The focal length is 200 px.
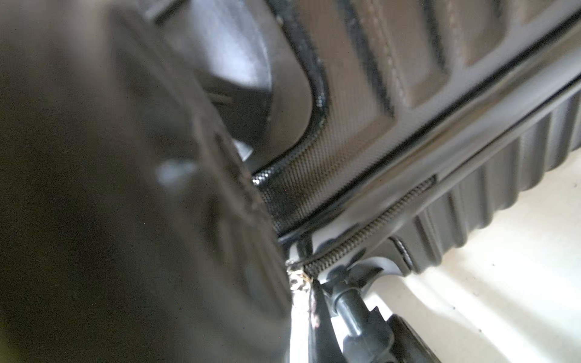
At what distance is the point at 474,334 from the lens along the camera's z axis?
0.394 feet

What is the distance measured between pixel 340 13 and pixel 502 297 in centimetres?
16.9

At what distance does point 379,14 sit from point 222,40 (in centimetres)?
4.3

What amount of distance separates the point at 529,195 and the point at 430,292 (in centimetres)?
8.7

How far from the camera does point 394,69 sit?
0.203 ft

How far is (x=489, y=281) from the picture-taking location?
127mm

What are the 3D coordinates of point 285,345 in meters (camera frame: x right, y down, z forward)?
(-0.002, 0.056, 0.073)

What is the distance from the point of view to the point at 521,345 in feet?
0.354

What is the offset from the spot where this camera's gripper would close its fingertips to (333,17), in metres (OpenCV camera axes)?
(0.010, -0.090, -0.041)

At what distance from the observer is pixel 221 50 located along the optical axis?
0.057 meters

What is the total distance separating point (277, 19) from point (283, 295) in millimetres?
90

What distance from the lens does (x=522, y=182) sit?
12.6cm

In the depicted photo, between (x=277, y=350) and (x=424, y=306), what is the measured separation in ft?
0.416

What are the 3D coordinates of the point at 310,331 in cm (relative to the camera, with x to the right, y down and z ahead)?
(0.7, 5.5, 7.9)

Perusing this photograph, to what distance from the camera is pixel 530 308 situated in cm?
11.2

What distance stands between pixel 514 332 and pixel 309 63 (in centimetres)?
16.9

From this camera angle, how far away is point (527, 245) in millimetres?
123

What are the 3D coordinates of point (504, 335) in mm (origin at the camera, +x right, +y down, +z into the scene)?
(119, 81, 113)

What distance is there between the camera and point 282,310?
3.09 inches

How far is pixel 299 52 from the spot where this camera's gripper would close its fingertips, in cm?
9.2
